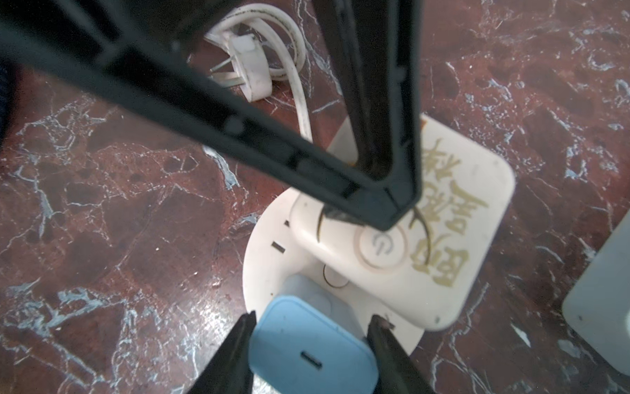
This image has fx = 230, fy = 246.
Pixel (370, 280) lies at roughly 68 mm from the camera.
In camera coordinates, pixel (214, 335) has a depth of 146 mm.
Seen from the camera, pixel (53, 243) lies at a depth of 155 mm.
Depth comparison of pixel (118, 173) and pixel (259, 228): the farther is pixel (118, 173).
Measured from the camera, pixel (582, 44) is 183 mm away.
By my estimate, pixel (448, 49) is 182 mm from the camera.
